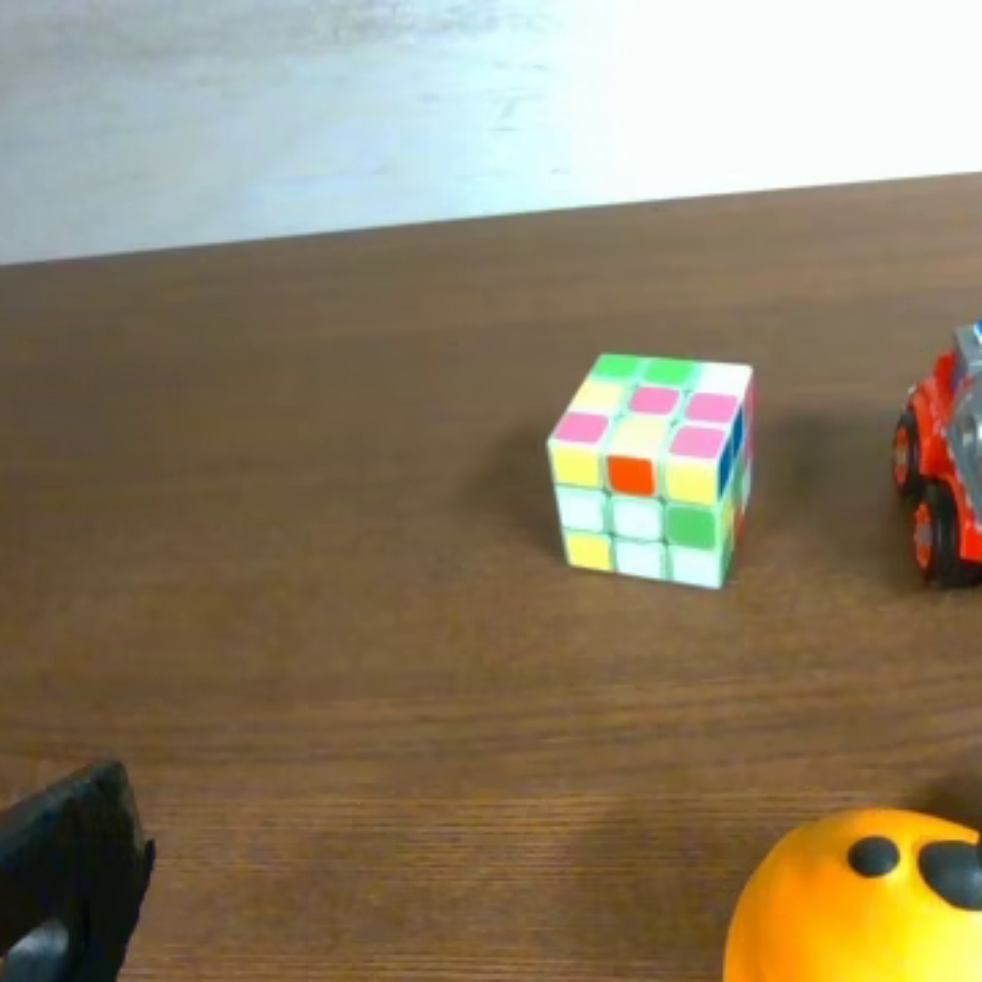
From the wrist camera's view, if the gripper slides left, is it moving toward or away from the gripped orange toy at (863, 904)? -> away from
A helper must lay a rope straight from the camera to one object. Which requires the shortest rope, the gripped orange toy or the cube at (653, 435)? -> the gripped orange toy
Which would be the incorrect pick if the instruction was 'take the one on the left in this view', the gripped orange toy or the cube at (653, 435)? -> the gripped orange toy
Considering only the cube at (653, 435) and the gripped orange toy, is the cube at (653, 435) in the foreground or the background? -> the background
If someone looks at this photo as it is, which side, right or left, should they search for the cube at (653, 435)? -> right
